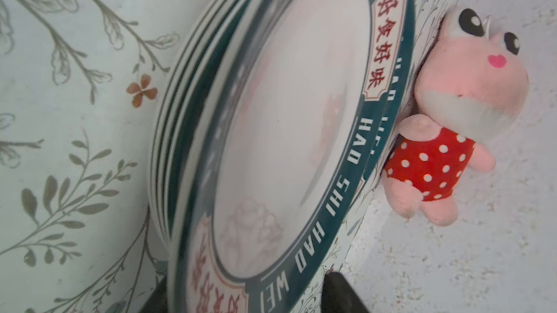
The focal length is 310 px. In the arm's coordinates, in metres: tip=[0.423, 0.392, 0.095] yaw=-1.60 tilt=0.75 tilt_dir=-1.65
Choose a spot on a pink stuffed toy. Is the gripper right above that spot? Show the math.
Pink stuffed toy: at (471, 86)
Going straight down, the gripper lands at: (145, 175)
Gap right in the picture ≈ 0.285 m
Gap up in the picture ≈ -0.026 m, after correcting for the viewing angle (in raw pixels, the point is above the landing spot)
Picture right, in the arm's axes = (cos(yaw), sin(yaw)) = (cos(-1.60), sin(-1.60)) = (-0.029, -1.000)
Picture up, in the arm's axes = (-sin(yaw), cos(yaw)) = (1.000, -0.029)
Move = gap right × picture right + gap up × picture up = 0.285 × (-0.029, -1.000) + (-0.026) × (1.000, -0.029) = (-0.034, -0.284) m
Goal = tip + move = (0.423, 0.392) + (-0.034, -0.284) = (0.389, 0.108) m
Distance to move = √((-0.034)² + (-0.284)²) = 0.286 m
Lined up (within 0.02 m)? 0.286 ≥ 0.02, so no
